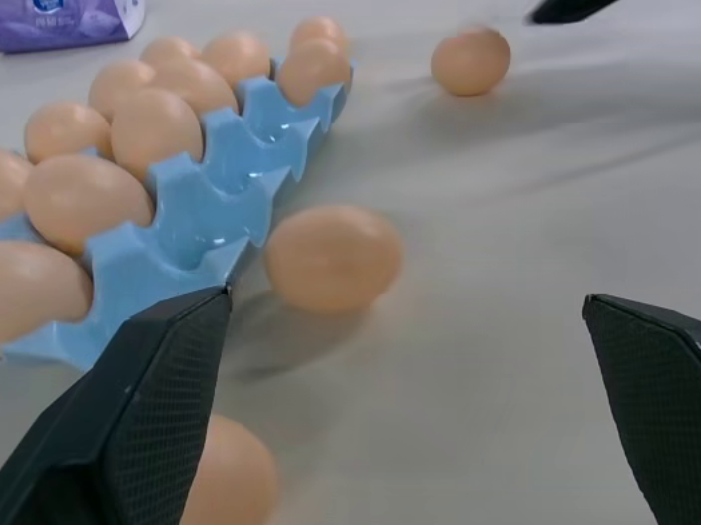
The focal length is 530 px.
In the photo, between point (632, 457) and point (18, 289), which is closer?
point (632, 457)

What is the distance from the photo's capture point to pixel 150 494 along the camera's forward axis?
0.066m

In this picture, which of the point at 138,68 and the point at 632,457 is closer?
the point at 632,457

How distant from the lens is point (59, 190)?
19.5cm

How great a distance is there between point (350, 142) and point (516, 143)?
9.5 cm

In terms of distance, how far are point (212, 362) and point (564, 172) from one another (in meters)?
0.226

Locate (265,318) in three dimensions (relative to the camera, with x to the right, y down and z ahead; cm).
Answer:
(-3.3, 2.2, 20.9)

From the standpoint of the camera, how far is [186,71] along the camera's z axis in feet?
0.873

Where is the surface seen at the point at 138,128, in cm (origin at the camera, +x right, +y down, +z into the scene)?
(-9.3, -5.9, 23.5)

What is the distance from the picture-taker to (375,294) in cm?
19.0

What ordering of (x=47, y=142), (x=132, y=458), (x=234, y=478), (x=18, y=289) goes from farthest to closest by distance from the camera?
1. (x=47, y=142)
2. (x=18, y=289)
3. (x=234, y=478)
4. (x=132, y=458)

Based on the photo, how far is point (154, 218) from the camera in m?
0.215

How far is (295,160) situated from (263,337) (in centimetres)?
8.6

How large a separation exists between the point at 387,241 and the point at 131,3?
425 millimetres

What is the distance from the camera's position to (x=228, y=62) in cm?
28.9

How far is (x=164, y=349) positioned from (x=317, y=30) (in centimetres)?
28.9

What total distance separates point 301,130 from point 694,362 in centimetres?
21.0

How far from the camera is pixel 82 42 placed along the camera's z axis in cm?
46.5

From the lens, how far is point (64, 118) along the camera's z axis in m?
0.238

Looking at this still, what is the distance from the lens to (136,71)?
0.275m

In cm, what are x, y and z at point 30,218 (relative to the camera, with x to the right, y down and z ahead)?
(-12.2, -1.7, 20.5)

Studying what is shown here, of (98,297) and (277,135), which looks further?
(277,135)

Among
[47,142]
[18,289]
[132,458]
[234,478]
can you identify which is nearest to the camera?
[132,458]
